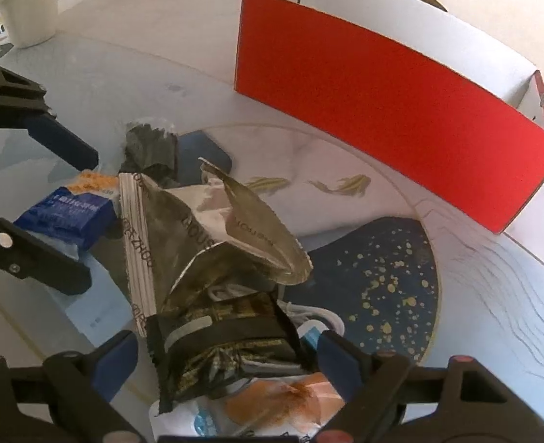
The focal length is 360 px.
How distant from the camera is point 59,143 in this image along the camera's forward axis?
0.20 m

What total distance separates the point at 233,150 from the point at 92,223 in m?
0.14

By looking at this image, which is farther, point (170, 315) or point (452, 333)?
point (452, 333)

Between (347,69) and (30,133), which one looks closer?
(30,133)

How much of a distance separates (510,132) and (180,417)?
274 mm

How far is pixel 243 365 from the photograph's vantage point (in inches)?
5.62

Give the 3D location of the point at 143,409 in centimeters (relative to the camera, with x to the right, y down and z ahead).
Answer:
(-6.4, 9.5, 15.7)

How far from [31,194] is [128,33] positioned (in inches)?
12.18

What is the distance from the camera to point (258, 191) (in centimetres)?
26.3

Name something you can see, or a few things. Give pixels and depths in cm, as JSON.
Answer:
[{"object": "dark snack packet", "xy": [222, 348], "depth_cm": 14.2}, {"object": "red box", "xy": [382, 114], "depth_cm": 27.4}, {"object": "tabletop", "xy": [140, 81], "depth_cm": 34.1}]

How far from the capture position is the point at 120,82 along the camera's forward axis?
0.34 meters

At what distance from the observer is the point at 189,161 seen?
0.891 feet

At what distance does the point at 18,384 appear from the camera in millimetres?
63

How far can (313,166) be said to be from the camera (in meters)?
0.29

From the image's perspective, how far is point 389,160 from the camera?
30.0 cm

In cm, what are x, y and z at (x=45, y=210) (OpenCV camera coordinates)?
(-12.0, -0.8, 16.6)

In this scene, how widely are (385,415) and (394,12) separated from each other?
45.7cm

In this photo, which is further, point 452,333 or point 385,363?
point 452,333
